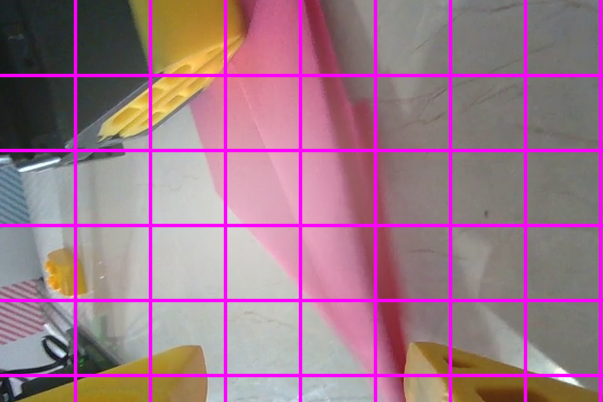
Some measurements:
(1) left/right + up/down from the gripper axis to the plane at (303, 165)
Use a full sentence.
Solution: Getting the TCP in line with the plane at (303, 165) takes 0 mm to the left and 25 mm up.
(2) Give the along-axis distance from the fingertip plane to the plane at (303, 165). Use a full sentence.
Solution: The remaining forward travel before the fingers are even with the plane at (303, 165) is 62 mm.
